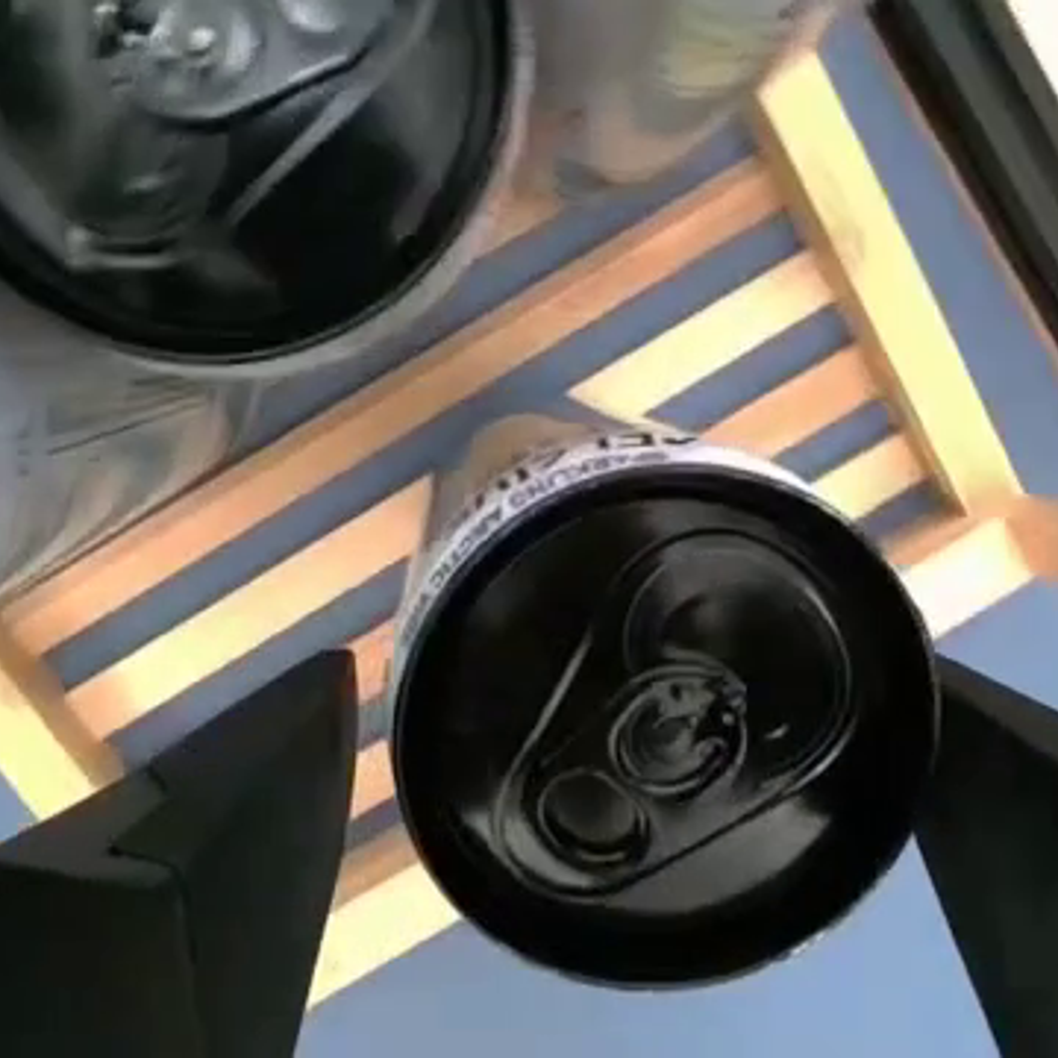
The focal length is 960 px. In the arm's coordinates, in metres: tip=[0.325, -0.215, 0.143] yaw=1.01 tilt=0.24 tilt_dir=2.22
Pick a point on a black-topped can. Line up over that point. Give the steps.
Black-topped can: at (659, 721)
Spot straight below the gripper: (639, 699)
Error right in the image ≈ -0.001 m
Error up in the image ≈ 0.003 m
Image right, in the arm's axes = (cos(yaw), sin(yaw)) = (cos(1.01), sin(1.01)) = (0.532, 0.847)
Image up, in the arm's axes = (-sin(yaw), cos(yaw)) = (-0.847, 0.532)
Move = error right × image right + error up × image up = -0.001 × (0.532, 0.847) + 0.003 × (-0.847, 0.532) = (-0.003, 0.001) m
New position = tip + move = (0.325, -0.215) + (-0.003, 0.001) = (0.322, -0.214) m
Distance to move = √((-0.003)² + 0.001²) = 0.003 m
Already lined up (within 0.02 m)? 0.003 < 0.02, so yes
